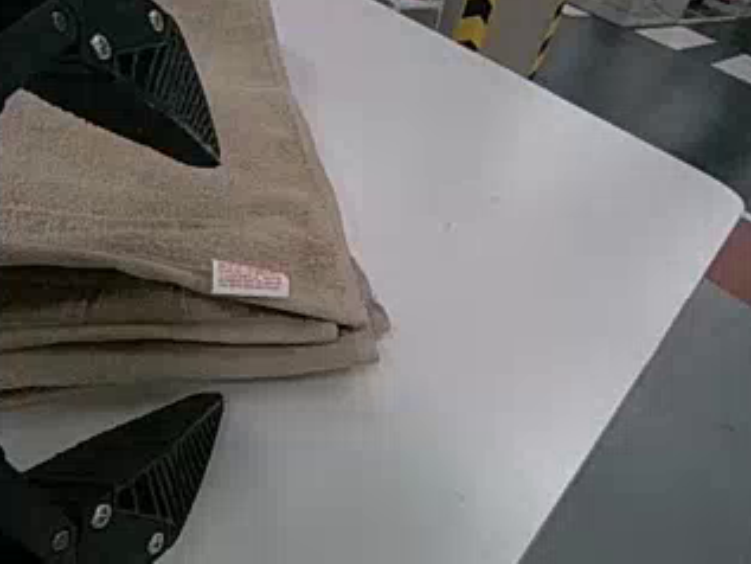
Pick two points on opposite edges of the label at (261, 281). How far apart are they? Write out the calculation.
True size: about 3.0 cm
Endpoints: (212, 276), (290, 285)
Size in the image = sqrt((290 - 212)^2 + (285 - 276)^2) = 79 px
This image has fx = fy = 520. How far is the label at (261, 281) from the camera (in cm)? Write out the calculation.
Depth = focal length * true size / size in the image = 520 * 3.0 / 79 = 19.7 cm
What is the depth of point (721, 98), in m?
4.568
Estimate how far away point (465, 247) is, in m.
0.310
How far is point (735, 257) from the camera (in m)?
2.280
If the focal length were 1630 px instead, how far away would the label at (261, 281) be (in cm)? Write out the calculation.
Depth = focal length * true size / size in the image = 1630 * 3.0 / 79 = 61.9 cm
